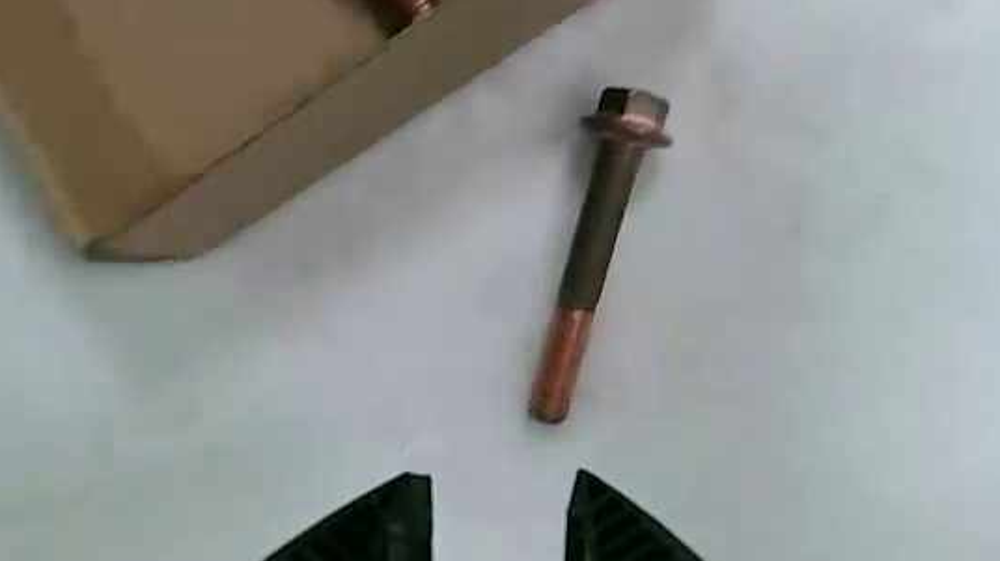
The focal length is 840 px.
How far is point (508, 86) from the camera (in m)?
0.195
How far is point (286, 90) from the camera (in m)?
0.196
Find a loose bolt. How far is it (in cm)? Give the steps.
Pixel: (601, 261)
Edge pixels: (537, 367), (643, 90)
Apparent size = √((643 - 537)² + (367 - 90)²) = 297 px
Real size ≈ 6.6 cm
Depth = focal length · real size / apparent size = 840 · 6.6 / 297 = 18.7 cm
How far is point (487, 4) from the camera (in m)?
0.152
